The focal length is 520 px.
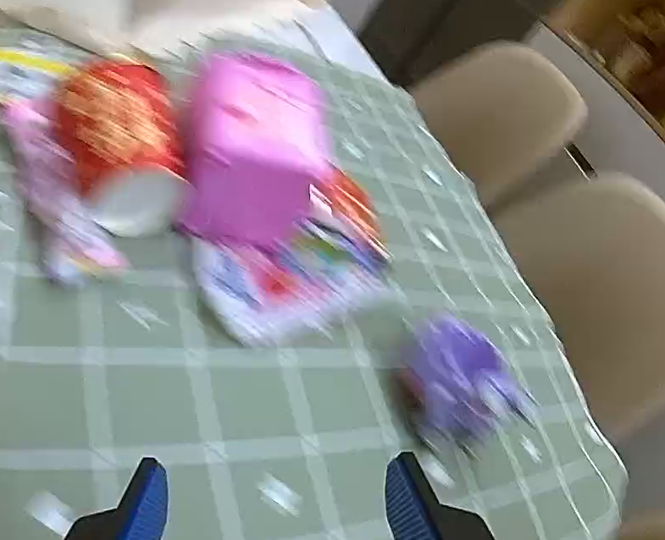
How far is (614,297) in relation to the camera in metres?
0.726

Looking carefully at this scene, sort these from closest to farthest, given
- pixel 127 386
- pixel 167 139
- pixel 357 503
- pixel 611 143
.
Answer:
pixel 127 386
pixel 357 503
pixel 167 139
pixel 611 143

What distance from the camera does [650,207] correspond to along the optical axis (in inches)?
28.71

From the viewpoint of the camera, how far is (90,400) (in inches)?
7.72

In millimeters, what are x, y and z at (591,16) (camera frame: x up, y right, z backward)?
(724, 729, -1196)

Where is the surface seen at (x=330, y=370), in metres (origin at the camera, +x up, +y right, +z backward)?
(-0.054, -0.001, -0.276)

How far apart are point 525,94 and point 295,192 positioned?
92.8 cm

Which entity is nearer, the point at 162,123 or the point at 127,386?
the point at 127,386

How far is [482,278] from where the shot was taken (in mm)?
433

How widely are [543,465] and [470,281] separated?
16.0 cm

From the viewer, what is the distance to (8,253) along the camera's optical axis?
21.8 cm

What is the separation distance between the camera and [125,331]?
22.7 cm

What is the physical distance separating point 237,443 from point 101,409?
0.063 m

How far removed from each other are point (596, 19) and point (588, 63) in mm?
237

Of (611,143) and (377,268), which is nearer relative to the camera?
(377,268)

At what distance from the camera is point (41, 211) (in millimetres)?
235

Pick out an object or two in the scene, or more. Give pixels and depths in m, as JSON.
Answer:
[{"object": "purple toy", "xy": [457, 381], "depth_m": 0.266}, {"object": "pink box", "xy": [258, 144], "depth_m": 0.254}, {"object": "red cup", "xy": [119, 144], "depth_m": 0.234}]

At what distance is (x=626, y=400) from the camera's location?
655 mm
